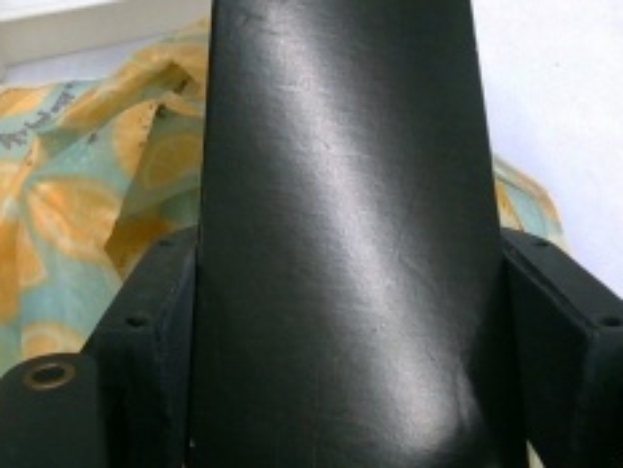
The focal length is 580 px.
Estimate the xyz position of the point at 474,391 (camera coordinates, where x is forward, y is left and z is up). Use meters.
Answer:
(0.085, -0.024, -0.023)

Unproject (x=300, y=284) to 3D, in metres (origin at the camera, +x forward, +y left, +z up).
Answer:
(0.088, 0.002, -0.008)

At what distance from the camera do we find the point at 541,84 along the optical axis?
0.327m

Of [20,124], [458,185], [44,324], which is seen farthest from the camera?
[20,124]

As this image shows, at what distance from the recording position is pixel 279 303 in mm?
87

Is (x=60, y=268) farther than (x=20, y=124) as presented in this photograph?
No

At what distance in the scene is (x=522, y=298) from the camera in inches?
3.40

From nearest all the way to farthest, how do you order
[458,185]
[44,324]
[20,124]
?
[458,185] → [44,324] → [20,124]

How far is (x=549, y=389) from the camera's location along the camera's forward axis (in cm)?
7.9

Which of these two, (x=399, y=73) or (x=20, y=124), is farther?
(x=20, y=124)

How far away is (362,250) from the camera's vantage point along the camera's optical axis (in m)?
0.090

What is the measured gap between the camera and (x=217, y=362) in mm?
84

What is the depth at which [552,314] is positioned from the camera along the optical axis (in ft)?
0.256

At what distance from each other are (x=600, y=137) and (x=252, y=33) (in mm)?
276

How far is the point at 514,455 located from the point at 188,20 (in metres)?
0.253

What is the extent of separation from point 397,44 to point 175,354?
0.224ft

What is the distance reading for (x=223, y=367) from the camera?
0.274 feet

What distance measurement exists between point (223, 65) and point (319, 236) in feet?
0.118

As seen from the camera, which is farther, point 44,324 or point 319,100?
point 44,324

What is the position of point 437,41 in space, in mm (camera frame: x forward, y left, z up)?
(109, -23, 36)

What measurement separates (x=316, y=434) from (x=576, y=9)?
0.357 m

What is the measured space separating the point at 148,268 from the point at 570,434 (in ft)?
0.203

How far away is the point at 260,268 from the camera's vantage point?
8.8 cm
